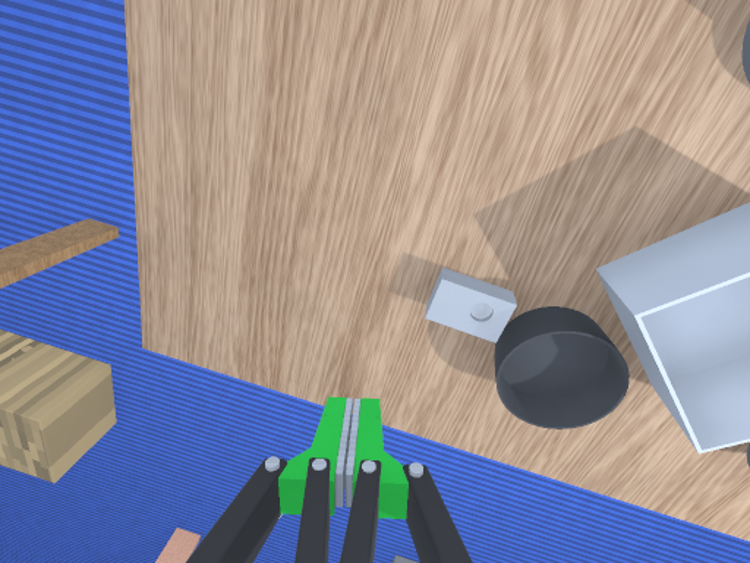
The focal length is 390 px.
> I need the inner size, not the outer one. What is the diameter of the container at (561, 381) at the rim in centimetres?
9.3 cm.
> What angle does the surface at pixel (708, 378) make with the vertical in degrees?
0 degrees.
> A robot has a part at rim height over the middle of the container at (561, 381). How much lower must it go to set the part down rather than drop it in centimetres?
3.3 cm.
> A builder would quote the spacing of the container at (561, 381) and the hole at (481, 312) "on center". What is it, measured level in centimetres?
8.1 cm.
